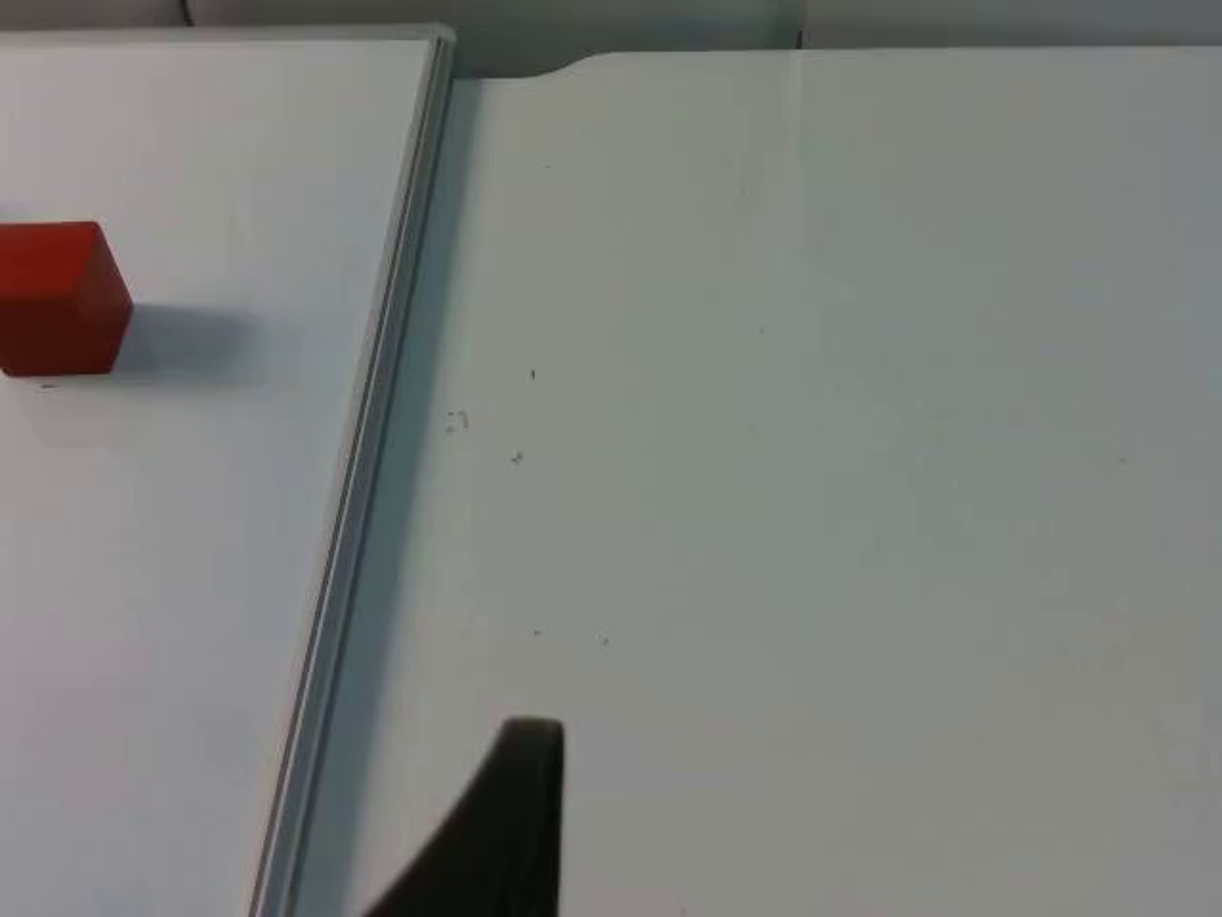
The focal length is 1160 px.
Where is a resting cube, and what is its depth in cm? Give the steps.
Position in the image: (65, 304)
Edge pixels: (65, 224), (65, 373)
Size in the image = 373 - 224 = 149 px
Physical size ≈ 6.6 cm
Depth = focal length × physical size / size in the image = 1160 × 6.6 / 149 = 51.4 cm
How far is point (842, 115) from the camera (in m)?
0.679
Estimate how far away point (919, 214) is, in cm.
61.8
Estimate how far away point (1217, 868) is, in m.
0.389
